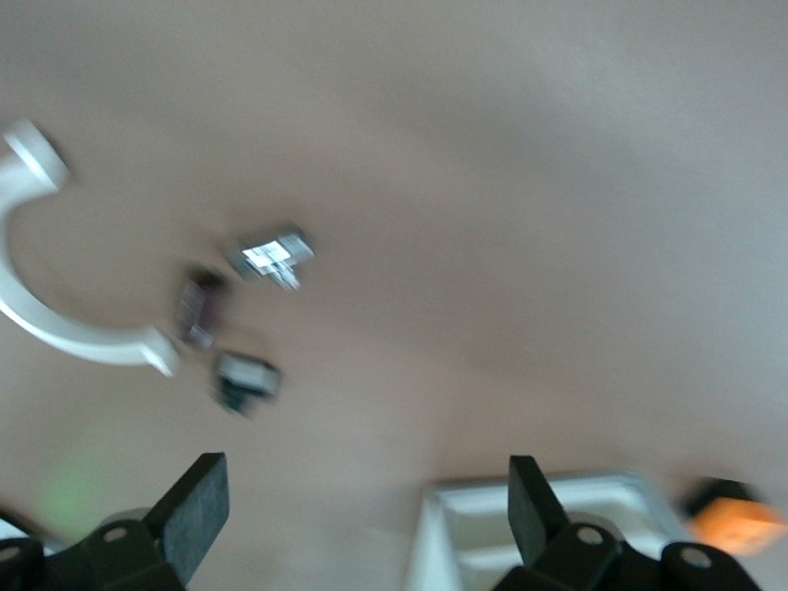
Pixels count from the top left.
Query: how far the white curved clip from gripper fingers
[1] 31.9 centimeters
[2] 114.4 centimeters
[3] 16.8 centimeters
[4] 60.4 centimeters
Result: [1] 31.9 centimeters
